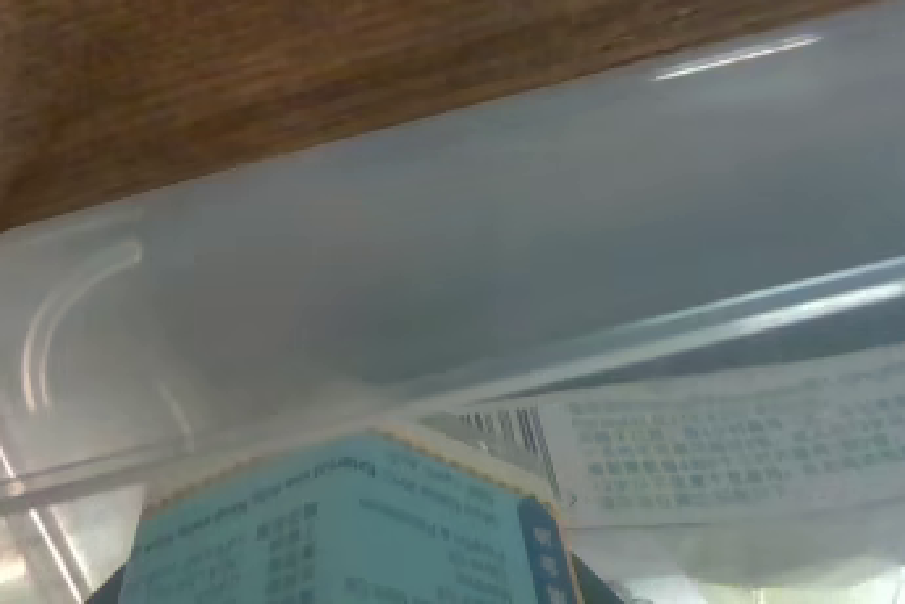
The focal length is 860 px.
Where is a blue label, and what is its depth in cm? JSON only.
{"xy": [347, 547], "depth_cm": 6.6}
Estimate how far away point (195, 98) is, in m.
0.106
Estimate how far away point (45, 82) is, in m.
0.104
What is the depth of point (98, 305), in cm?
11.7
